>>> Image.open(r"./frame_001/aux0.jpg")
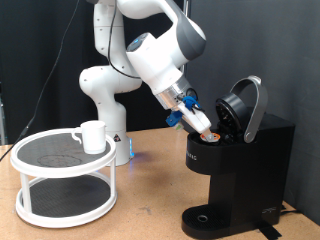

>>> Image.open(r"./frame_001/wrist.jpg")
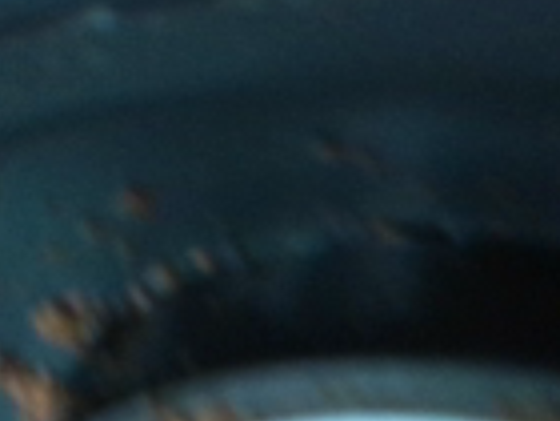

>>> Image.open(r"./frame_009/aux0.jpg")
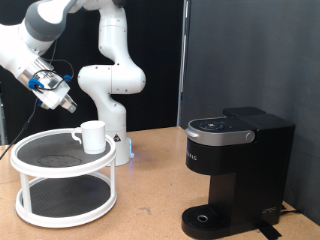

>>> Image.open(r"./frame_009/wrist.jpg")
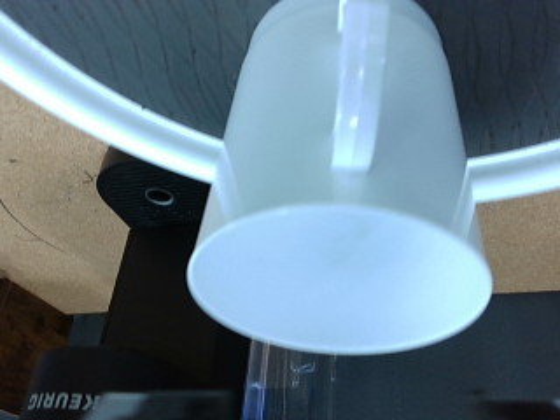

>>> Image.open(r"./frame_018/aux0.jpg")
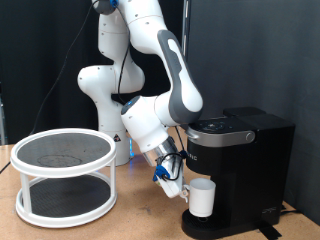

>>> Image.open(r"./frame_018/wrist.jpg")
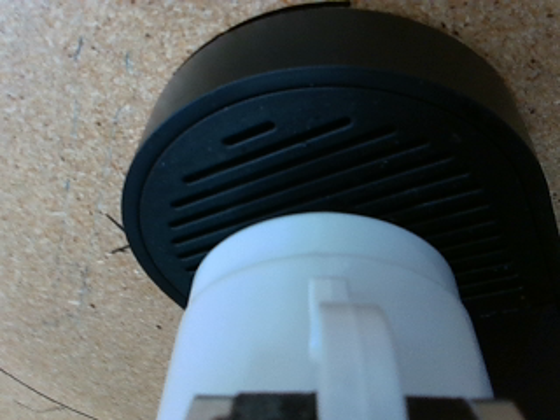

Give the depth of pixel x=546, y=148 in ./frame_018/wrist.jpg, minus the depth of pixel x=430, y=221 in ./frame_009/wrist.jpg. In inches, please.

2.2

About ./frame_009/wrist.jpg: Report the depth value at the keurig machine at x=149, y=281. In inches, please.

21.0

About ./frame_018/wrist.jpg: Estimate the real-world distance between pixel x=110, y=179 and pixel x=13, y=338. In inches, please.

5.4

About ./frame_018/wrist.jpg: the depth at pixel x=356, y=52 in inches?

4.6

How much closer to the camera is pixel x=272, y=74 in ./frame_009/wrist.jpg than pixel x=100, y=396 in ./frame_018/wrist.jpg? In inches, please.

6.8

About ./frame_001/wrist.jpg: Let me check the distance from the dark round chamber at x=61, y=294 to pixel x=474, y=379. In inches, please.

1.1

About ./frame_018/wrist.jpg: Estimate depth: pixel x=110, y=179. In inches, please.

7.2

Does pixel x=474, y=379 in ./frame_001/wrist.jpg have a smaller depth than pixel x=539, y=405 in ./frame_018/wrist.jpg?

yes

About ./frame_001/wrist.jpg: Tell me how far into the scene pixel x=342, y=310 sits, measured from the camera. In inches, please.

2.7

